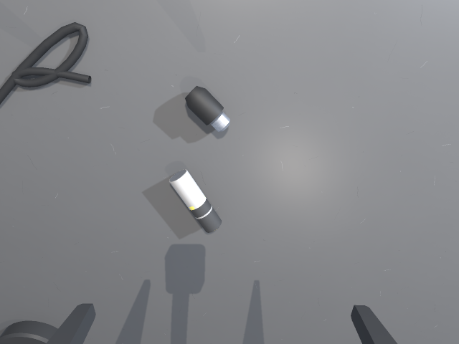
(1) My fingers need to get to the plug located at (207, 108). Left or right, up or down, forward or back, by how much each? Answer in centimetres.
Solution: Left 1.5 centimeters, then up 4.9 centimeters, then forward 15.4 centimeters.
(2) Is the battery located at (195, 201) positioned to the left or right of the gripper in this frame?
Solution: Left.
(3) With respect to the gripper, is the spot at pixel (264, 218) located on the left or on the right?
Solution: Right.
